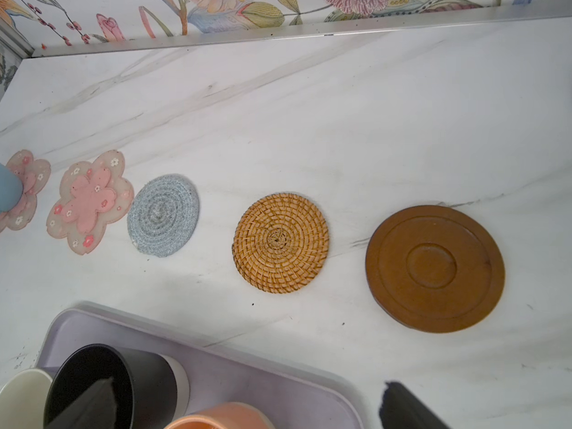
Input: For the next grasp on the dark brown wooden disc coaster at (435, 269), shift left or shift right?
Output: Right, judging by the image.
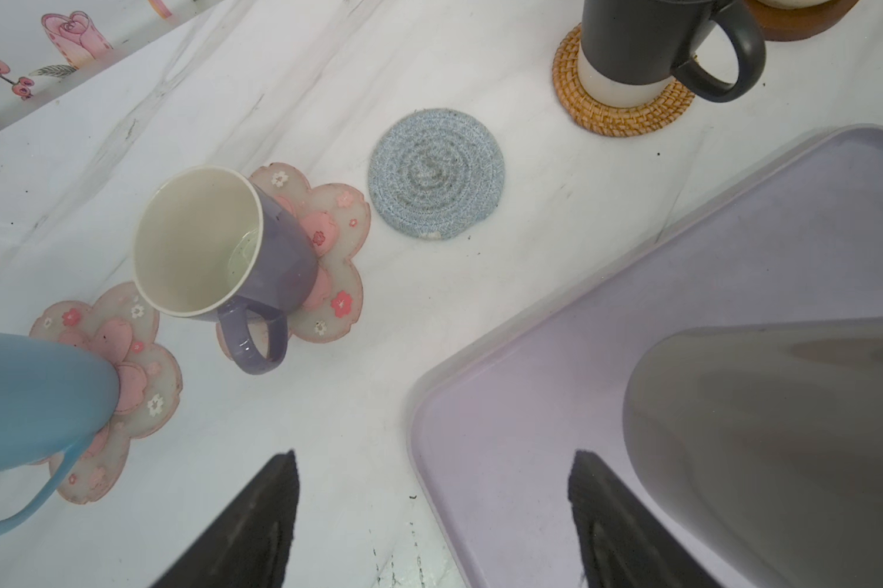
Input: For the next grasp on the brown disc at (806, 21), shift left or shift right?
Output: Right, judging by the image.
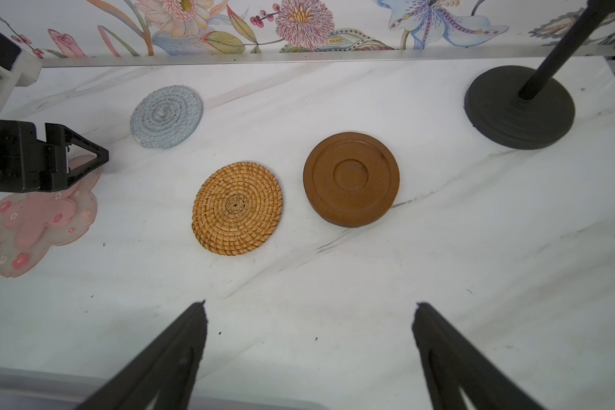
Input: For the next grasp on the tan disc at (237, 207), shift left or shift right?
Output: Left, judging by the image.
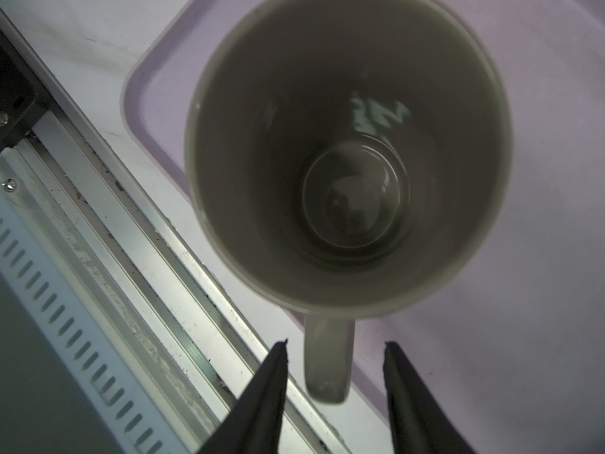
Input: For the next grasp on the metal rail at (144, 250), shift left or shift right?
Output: Left, judging by the image.
